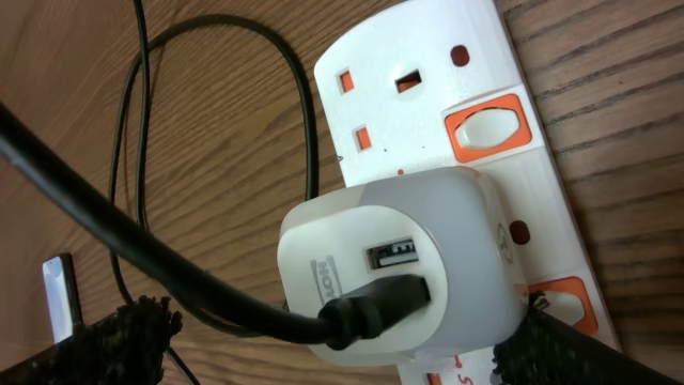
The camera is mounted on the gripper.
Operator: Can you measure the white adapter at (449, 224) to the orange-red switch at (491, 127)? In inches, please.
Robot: 1.6 in
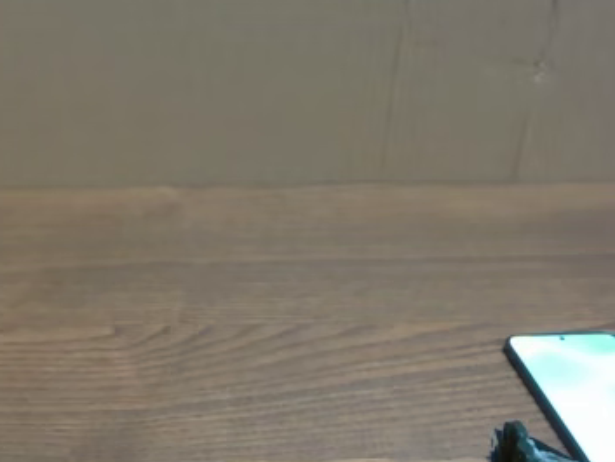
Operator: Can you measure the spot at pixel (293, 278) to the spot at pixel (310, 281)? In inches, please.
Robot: 0.6 in
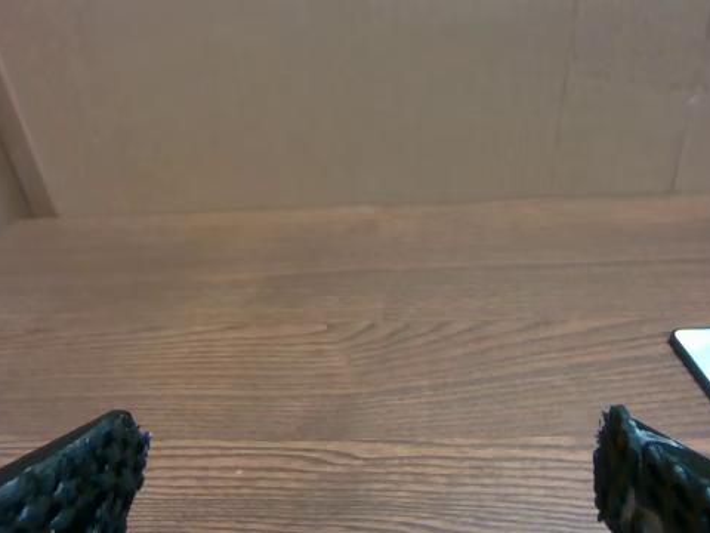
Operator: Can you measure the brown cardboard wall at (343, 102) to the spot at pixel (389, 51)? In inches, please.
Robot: 3.1 in
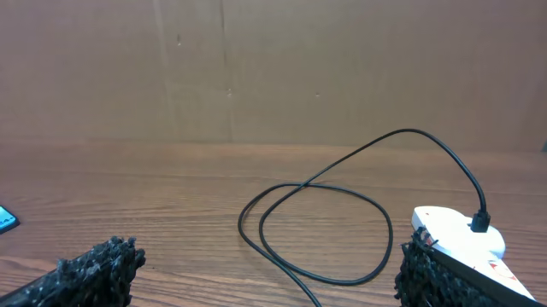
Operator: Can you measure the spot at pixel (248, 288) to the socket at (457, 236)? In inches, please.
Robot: 8.9 in
